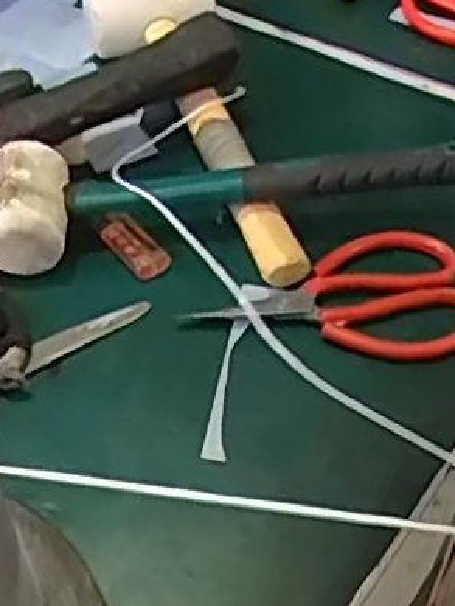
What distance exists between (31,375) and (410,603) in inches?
18.17

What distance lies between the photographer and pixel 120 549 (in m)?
0.398

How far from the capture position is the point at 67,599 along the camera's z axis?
1.229 ft

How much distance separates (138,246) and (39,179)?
66mm

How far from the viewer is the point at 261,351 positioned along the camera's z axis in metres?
0.476

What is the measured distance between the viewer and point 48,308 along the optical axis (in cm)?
50.3

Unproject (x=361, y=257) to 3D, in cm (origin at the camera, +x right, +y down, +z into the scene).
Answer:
(7.4, -2.4, 51.4)

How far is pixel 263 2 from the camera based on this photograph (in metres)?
0.709

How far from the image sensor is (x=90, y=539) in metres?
0.401

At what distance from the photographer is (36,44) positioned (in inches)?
26.74

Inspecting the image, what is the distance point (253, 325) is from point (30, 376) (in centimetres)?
12.0

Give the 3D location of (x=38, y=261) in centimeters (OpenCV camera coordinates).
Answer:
(-10.6, -2.2, 50.7)

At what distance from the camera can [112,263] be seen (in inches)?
20.67

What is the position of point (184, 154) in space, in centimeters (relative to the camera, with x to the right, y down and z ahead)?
(-2.8, -9.2, 58.5)

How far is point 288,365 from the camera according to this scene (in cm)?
47.1
